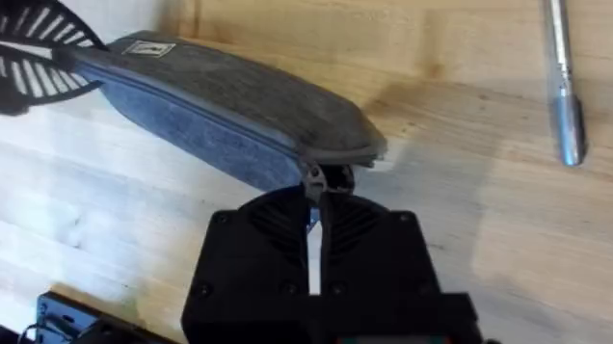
The spot at pixel x=113, y=301 lies at roughly 37 centimetres from the camera.
The pen at x=563, y=81 and the spot at pixel x=113, y=301 sit about 44 centimetres from each other.
Looking through the camera, the spot at pixel x=500, y=275 is about 26 centimetres away.
In this image, the depth of the pen at x=563, y=81 is roughly 23 centimetres.
The spot at pixel x=561, y=70 lies at a distance from the spot at pixel x=500, y=275 of about 15 centimetres.
Of the spot at pixel x=499, y=102 and the spot at pixel x=146, y=324, the one nearer the lens is the spot at pixel x=499, y=102.
The spot at pixel x=137, y=320 and the spot at pixel x=146, y=324 are 1 centimetre apart.
